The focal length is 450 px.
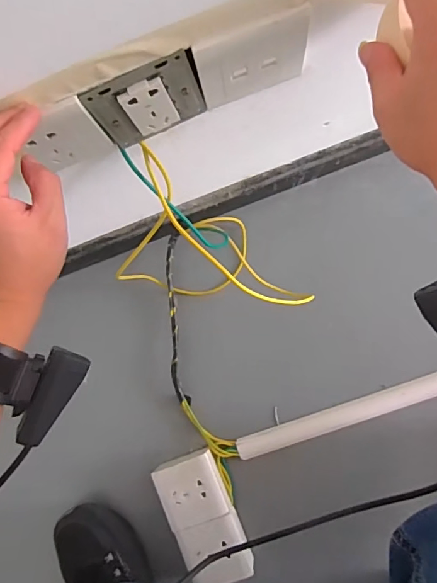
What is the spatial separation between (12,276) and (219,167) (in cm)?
40.0

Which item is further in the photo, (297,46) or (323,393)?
(323,393)

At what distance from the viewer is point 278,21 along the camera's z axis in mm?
311

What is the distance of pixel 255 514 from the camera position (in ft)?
2.167

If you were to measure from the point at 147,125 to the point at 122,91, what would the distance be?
45 millimetres

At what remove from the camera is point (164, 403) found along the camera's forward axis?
67.7 cm

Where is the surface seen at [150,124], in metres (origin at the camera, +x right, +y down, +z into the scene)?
(-0.056, -0.139, 0.373)

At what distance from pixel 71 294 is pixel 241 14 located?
529mm

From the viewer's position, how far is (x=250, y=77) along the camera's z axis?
1.181 ft

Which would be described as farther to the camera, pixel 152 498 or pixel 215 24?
pixel 152 498

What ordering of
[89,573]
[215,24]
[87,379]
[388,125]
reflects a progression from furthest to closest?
[87,379], [89,573], [215,24], [388,125]

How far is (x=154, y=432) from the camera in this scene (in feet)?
2.226

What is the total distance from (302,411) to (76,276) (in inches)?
16.22

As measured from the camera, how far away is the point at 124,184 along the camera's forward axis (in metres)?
0.588

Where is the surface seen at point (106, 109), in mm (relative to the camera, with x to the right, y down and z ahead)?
(-86, -139, 344)

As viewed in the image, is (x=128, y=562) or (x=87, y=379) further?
(x=87, y=379)

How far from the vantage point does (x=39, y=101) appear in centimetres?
31.3

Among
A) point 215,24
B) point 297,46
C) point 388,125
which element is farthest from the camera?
point 297,46

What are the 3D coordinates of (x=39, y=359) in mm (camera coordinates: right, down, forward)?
(-133, 50, 330)

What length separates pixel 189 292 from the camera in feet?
2.240

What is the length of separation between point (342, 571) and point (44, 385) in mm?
577

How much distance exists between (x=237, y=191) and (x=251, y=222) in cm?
7.4

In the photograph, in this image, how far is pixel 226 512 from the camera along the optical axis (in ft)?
2.048
